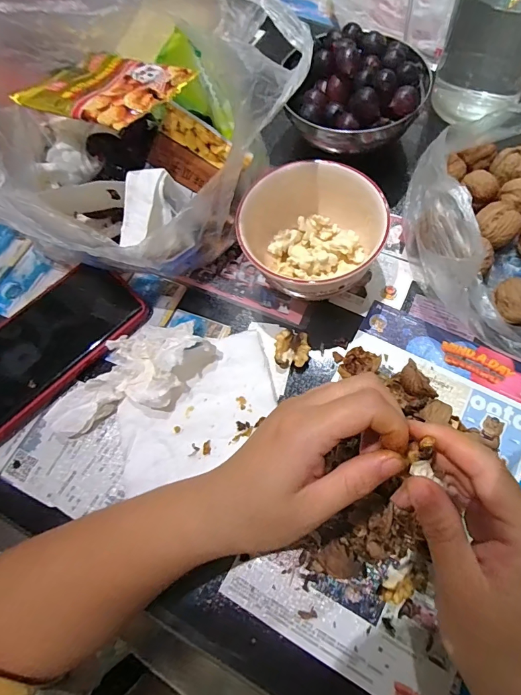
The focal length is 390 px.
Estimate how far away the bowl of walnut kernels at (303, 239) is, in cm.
33.0
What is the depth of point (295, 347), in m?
0.311
